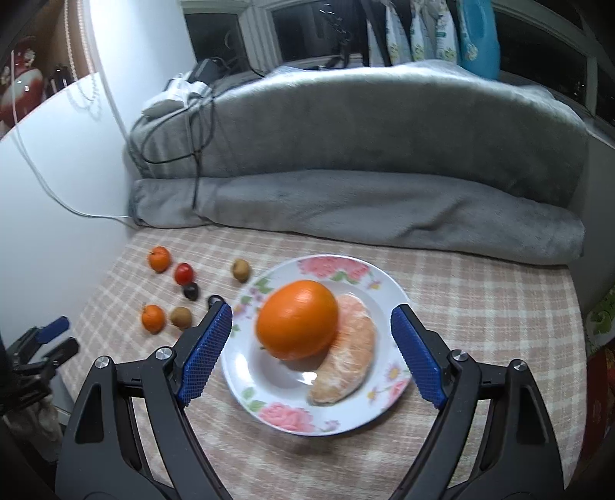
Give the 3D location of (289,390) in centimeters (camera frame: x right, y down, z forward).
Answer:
(-1.8, 13.2, 18.1)

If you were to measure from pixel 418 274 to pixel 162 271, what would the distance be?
379mm

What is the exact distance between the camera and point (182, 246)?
369 mm

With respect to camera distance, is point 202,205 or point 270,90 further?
point 202,205

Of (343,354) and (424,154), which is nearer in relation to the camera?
(343,354)

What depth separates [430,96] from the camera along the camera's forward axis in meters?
0.192

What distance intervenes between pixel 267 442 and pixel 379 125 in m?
0.344

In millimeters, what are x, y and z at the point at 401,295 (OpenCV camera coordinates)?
(84, 49, 203)

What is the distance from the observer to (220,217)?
0.365 meters

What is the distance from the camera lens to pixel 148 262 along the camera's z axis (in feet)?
1.169

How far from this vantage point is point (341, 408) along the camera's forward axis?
152 mm

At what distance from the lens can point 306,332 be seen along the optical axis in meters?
0.173

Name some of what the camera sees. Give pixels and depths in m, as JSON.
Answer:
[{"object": "checked cloth", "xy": [481, 285], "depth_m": 0.219}, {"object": "peeled citrus segment", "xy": [348, 356], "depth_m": 0.174}, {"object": "floral plate", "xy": [388, 292], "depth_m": 0.213}]

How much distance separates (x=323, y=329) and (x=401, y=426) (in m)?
0.115

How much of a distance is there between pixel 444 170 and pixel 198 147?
1.220 feet

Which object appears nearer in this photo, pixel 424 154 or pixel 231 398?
pixel 231 398

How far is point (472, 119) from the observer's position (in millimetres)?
187

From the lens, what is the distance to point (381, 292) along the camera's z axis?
217mm
